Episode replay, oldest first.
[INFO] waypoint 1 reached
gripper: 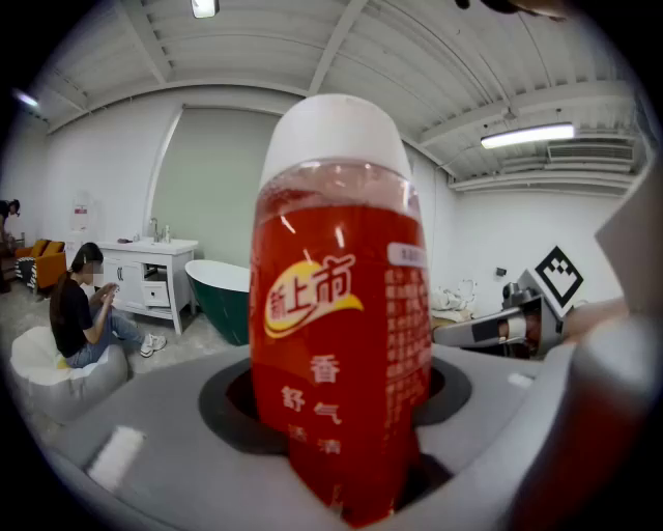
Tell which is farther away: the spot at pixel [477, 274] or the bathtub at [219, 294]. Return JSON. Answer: {"value": "spot at pixel [477, 274]"}
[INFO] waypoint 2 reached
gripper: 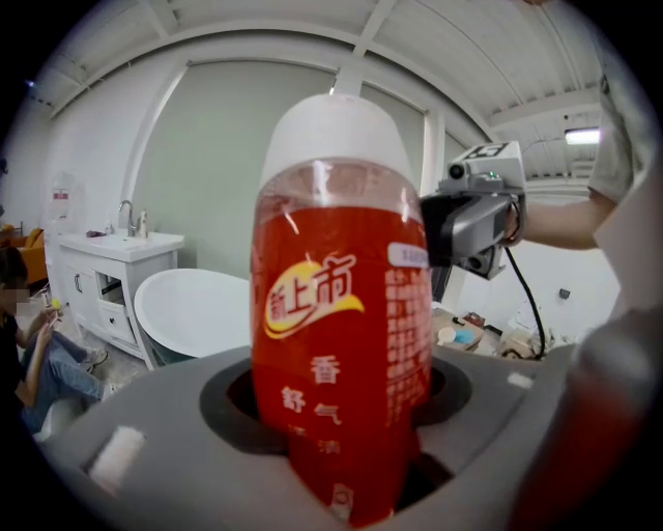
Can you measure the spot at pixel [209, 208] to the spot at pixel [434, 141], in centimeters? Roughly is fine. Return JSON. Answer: {"value_cm": 203}
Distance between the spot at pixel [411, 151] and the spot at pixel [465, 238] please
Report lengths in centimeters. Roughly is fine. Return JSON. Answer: {"value_cm": 171}
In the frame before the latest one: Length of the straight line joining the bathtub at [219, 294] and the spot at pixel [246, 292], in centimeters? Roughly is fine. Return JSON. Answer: {"value_cm": 18}
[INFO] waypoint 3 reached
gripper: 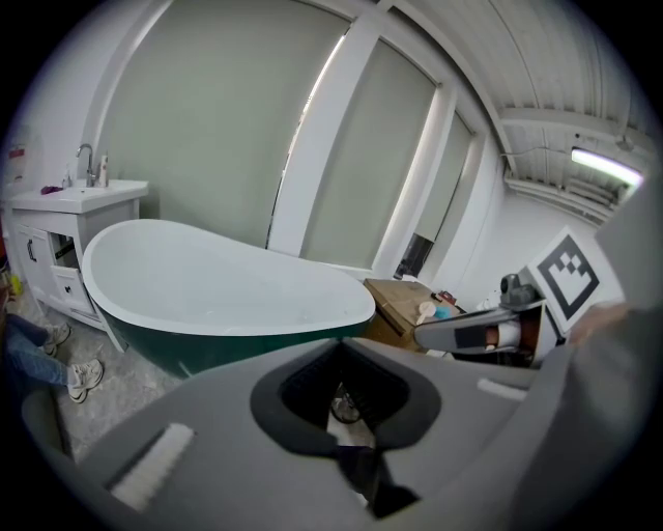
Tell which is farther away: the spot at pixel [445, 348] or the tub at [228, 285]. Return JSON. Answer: {"value": "tub at [228, 285]"}
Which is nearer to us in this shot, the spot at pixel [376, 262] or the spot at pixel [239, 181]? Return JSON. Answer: {"value": "spot at pixel [239, 181]"}
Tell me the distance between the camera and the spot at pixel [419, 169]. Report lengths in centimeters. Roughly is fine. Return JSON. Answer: {"value_cm": 116}
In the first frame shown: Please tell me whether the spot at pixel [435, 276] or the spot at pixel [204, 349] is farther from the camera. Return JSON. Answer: {"value": "spot at pixel [435, 276]"}
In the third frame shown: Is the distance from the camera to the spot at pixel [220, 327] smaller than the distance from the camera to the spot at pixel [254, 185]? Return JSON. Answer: {"value": true}
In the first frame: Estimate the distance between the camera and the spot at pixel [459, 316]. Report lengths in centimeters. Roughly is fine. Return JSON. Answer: {"value_cm": 88}
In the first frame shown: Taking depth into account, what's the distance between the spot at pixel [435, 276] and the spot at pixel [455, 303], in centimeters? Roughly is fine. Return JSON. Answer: {"value_cm": 201}
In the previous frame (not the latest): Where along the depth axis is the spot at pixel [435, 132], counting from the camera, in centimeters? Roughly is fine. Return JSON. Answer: {"value_cm": 110}
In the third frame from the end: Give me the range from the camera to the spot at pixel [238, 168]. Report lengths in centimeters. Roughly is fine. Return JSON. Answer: {"value_cm": 143}
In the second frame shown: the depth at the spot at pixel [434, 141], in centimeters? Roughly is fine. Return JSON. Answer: {"value_cm": 113}
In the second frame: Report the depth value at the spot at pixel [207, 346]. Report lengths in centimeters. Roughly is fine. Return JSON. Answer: {"value_cm": 66}
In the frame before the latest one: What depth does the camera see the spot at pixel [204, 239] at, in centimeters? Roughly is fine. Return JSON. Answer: {"value_cm": 93}
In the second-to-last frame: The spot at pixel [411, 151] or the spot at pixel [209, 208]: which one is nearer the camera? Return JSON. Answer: {"value": "spot at pixel [209, 208]"}
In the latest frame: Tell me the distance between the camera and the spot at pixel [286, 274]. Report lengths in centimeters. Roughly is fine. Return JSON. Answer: {"value_cm": 93}
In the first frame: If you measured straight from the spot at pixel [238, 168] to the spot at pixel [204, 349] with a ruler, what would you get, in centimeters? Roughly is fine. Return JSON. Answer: {"value_cm": 183}
